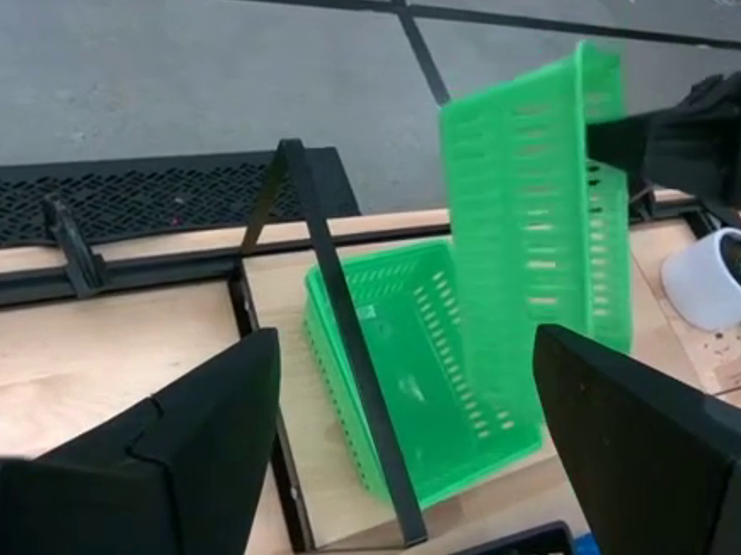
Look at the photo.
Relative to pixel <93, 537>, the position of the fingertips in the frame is higher.
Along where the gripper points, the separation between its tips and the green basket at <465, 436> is 0.219 m.
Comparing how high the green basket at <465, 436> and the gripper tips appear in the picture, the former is lower.
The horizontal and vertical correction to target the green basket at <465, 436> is 0.065 m to the right and 0.192 m down.
